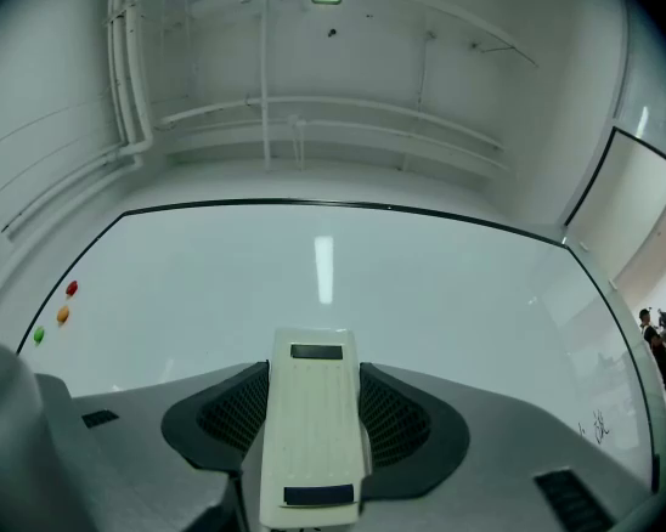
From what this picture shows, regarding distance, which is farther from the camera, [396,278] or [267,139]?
[267,139]

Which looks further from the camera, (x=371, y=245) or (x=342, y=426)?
(x=371, y=245)

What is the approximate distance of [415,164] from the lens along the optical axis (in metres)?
1.79

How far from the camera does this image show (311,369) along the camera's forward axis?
3.59 inches

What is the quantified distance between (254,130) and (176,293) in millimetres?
1940

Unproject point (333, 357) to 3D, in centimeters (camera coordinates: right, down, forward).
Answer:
(0.1, 5.2, 9.7)

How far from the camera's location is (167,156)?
149.5 cm

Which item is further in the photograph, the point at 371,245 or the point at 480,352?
the point at 371,245

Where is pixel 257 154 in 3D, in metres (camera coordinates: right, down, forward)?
(-0.789, -1.198, 1.701)

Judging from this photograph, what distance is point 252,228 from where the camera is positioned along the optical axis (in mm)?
238

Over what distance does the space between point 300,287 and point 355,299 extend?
0.174 feet

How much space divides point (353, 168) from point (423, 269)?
5.780ft

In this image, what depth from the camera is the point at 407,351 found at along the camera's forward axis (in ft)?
0.44

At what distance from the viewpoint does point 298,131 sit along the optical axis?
126.6 cm

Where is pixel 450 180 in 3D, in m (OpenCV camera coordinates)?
(1.363, -0.993, 1.854)

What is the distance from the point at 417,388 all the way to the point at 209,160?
2.50 metres

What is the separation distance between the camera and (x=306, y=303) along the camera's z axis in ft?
0.53

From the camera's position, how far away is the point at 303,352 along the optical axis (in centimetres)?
9.6

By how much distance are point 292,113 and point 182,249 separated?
1861 millimetres

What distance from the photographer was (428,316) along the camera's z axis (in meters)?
0.16

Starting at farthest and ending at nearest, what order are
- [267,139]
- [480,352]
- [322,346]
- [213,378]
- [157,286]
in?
[267,139], [157,286], [480,352], [322,346], [213,378]

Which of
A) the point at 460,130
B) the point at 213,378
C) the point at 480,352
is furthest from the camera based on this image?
the point at 460,130

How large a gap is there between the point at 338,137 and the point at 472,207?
4.533ft
